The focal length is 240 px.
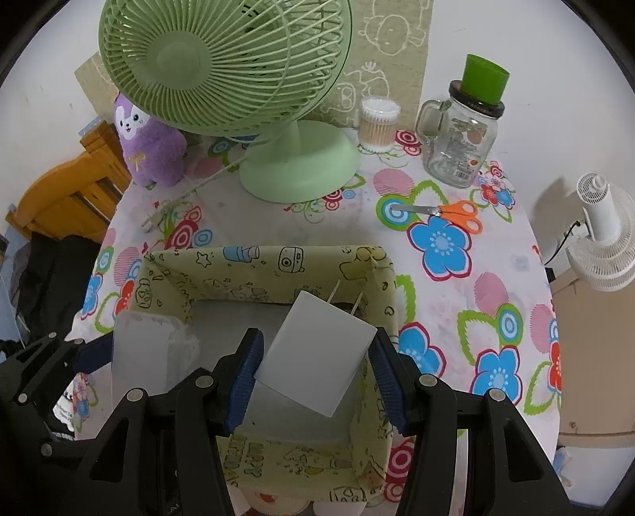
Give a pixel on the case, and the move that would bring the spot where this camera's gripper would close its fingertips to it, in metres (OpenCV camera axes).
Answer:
(147, 349), offset (-0.094, 0.007, -0.022)

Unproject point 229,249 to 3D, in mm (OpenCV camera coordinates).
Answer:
(-59, -15, 160)

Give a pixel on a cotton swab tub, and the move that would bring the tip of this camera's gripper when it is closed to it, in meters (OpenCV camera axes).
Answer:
(377, 123), offset (0.083, -0.236, 0.150)

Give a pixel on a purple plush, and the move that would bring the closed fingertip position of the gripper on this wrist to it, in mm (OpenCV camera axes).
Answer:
(153, 147), offset (-247, -225, 145)

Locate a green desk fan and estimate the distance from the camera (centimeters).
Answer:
[294, 159], 29.8 centimeters

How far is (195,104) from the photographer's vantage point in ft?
0.453

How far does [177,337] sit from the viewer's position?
113 mm

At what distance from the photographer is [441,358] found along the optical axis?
20.7 cm

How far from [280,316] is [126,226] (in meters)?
0.322

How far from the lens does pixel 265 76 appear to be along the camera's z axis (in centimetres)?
11.8

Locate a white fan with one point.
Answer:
(599, 242)

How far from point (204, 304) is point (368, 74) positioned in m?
0.384

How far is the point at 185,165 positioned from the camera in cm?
35.9

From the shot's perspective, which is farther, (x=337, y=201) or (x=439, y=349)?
(x=337, y=201)

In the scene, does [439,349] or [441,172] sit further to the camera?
[441,172]

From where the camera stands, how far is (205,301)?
23.7 centimetres

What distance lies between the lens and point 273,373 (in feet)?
0.310

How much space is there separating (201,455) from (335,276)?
138mm

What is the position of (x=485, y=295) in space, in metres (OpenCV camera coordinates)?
(0.191, 0.027, 0.227)

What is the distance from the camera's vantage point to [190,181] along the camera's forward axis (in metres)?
0.338

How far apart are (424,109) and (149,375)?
376 mm

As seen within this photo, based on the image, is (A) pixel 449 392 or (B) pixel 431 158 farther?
(B) pixel 431 158
